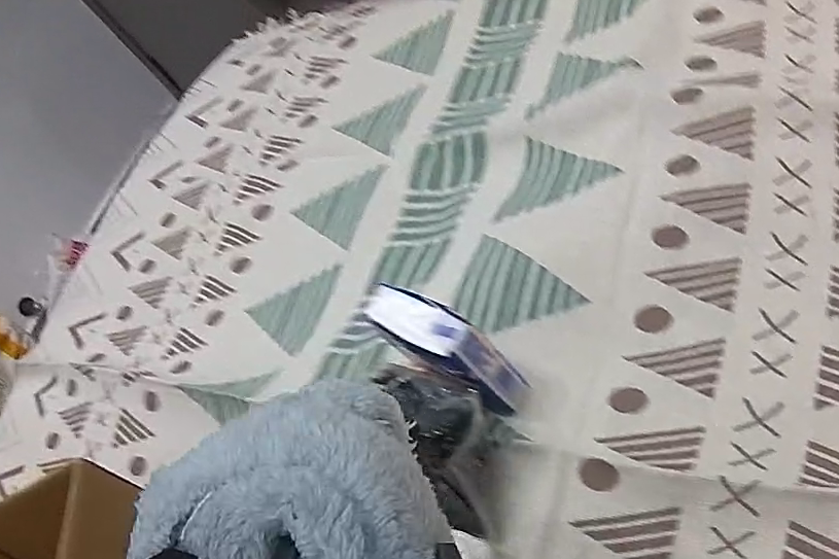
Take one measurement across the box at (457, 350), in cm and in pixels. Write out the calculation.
Real size: about 8.2 cm
Endpoints: (373, 294), (523, 395)
Apparent size = sqrt((523 - 373)^2 + (395 - 294)^2) = 181 px
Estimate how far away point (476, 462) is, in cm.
31.8
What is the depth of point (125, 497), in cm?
38.5
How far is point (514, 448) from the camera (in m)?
0.33
